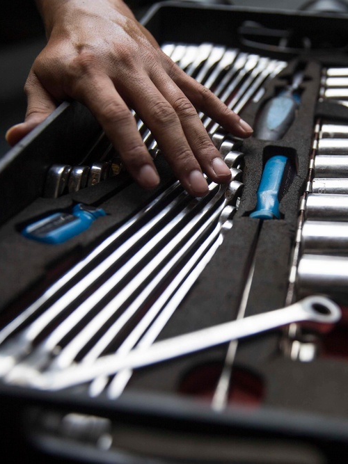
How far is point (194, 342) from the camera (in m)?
0.328
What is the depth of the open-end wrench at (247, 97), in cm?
56.9
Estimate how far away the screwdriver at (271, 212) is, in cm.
41.7
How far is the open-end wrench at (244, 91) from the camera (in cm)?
57.4
